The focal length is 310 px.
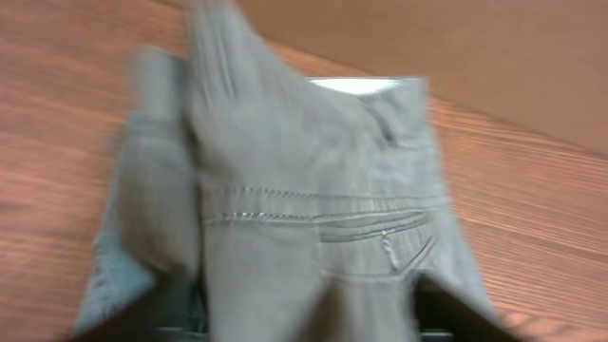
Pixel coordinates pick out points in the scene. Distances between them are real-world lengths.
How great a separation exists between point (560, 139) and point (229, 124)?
1.571 ft

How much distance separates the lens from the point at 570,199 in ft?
1.362

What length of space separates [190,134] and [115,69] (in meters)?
0.108

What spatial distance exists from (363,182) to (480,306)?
6.96 inches

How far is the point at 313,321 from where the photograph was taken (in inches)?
10.60

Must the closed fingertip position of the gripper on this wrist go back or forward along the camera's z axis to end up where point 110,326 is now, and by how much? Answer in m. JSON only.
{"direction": "back", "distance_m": 0.037}

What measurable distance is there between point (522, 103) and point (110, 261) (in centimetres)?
49.4

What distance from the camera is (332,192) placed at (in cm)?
32.3

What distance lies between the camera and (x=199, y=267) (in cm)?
24.6

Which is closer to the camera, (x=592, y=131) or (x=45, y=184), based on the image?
(x=45, y=184)

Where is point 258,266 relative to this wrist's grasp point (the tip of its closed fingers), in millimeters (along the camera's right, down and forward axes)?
(-38, 47, 166)

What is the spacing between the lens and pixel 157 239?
0.256m

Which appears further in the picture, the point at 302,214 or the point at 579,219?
the point at 579,219

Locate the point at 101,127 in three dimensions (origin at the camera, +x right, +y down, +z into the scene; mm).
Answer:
(-192, -41, 287)

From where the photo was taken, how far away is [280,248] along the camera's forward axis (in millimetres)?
277

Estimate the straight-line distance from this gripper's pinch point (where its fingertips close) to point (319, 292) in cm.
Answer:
20.1

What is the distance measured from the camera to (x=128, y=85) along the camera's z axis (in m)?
0.311

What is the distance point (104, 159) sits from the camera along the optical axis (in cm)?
27.8

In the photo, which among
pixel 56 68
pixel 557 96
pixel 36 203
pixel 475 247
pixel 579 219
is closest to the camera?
pixel 36 203

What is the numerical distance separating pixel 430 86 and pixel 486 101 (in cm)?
7.9

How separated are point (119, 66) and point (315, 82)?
0.213m

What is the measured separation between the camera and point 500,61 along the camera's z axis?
0.345 meters

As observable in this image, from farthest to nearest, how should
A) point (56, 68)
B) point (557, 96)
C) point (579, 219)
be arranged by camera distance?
point (579, 219) > point (557, 96) > point (56, 68)

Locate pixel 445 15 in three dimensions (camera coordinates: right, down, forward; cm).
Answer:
(14.1, -15.7, 30.8)

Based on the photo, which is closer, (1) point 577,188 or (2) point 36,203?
(2) point 36,203

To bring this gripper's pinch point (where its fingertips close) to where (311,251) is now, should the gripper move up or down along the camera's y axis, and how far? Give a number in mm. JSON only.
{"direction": "down", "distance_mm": 41}

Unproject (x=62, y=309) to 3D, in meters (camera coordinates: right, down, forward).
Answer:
(-0.183, 0.103, 0.230)
